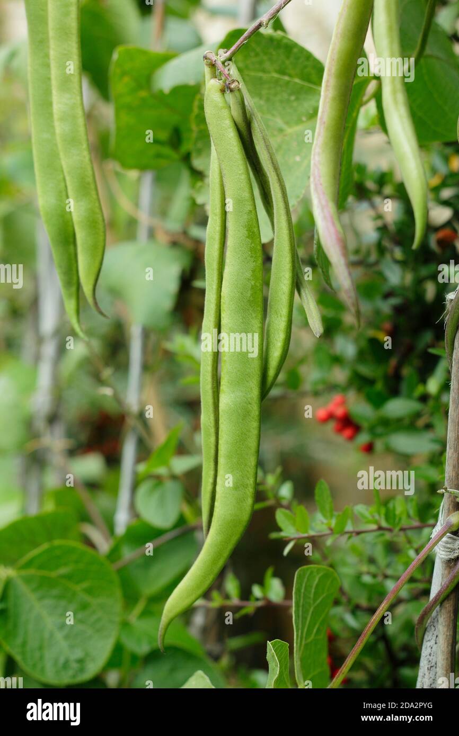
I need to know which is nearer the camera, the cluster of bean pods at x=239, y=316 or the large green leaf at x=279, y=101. That's the cluster of bean pods.
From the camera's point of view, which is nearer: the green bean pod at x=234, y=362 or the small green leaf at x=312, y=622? The green bean pod is nearer the lens.
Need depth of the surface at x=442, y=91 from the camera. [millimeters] The surface at x=442, y=91 sits about 424 mm away.
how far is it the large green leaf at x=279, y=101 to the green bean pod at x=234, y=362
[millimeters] My estimate is 144 mm.
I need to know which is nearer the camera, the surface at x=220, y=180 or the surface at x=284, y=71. Pretty sure it's the surface at x=220, y=180.
